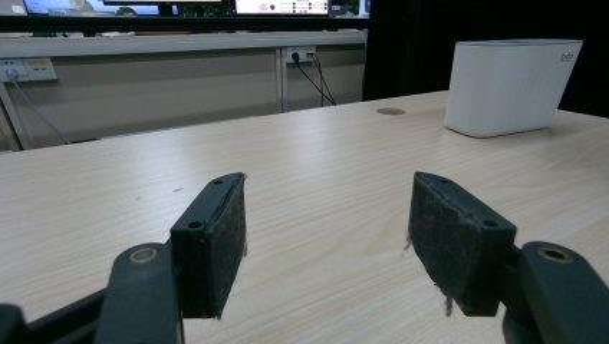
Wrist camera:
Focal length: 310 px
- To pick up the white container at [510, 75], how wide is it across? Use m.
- Around 0.144m, I'd say.
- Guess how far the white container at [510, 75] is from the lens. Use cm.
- It's about 36.2cm away.
